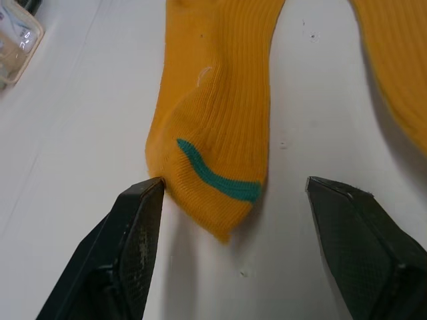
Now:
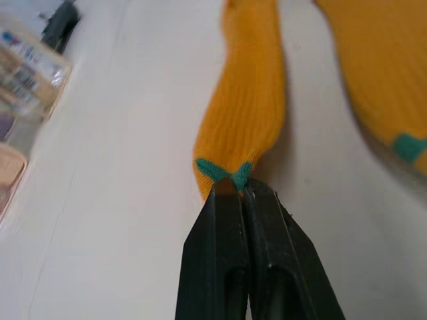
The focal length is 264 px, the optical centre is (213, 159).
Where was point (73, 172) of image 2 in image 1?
[39, 151]
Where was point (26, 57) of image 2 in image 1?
out of view
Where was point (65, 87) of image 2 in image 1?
[35, 51]
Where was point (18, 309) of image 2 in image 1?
out of view
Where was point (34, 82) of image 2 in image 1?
out of view
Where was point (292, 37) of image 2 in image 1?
[304, 23]
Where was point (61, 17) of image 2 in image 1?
out of view
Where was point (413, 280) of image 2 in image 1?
out of view
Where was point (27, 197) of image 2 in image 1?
out of view
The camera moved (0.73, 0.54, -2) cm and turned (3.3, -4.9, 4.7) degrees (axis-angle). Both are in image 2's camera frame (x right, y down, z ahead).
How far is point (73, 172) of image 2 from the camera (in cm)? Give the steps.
In image 1: (39, 151)
Lens distortion: small
Without the rotation = (39, 151) rotated by (-3.3, 4.9, -4.7) degrees = (70, 179)
Parallax in y = 179 - 172 = 7 px, too small to triangulate
Estimated depth ≈ 25.9 cm
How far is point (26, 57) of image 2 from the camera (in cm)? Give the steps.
In image 1: out of view, so can't triangulate
Estimated depth ≈ 36.5 cm
